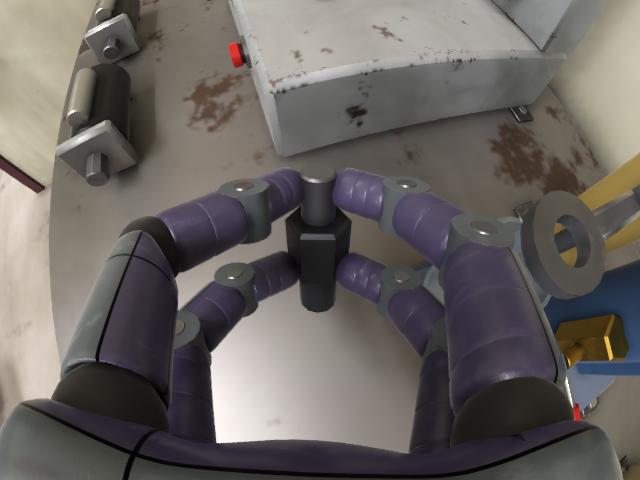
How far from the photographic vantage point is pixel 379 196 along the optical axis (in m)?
0.121

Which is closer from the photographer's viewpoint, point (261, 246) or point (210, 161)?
point (261, 246)

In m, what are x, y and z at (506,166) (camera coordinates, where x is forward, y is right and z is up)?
(0.300, 0.204, 0.080)

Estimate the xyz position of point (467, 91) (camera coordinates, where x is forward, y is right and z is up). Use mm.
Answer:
(272, 148, 149)

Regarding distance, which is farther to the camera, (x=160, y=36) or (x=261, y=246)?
(x=160, y=36)

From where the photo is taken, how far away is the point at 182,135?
0.311 meters

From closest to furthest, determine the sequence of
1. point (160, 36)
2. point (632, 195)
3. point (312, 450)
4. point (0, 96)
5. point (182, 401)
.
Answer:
1. point (312, 450)
2. point (182, 401)
3. point (632, 195)
4. point (160, 36)
5. point (0, 96)

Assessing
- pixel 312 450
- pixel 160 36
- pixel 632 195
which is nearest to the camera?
pixel 312 450

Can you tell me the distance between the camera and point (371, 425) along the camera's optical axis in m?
0.227

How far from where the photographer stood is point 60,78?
83.0cm

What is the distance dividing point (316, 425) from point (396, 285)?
0.164m

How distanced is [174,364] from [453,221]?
0.100 meters

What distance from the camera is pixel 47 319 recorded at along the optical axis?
1.081m

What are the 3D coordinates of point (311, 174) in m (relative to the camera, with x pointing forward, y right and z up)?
(0.131, -0.004, 0.027)

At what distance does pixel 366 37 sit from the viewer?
0.730ft

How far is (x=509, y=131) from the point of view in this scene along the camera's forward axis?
0.315m

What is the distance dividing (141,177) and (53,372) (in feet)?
4.682

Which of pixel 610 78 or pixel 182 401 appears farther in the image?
pixel 610 78

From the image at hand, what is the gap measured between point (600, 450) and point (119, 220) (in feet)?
1.171

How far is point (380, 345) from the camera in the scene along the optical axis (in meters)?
0.248

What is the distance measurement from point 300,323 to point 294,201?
149mm

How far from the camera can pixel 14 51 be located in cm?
60.5

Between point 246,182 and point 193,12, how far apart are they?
47.2 centimetres
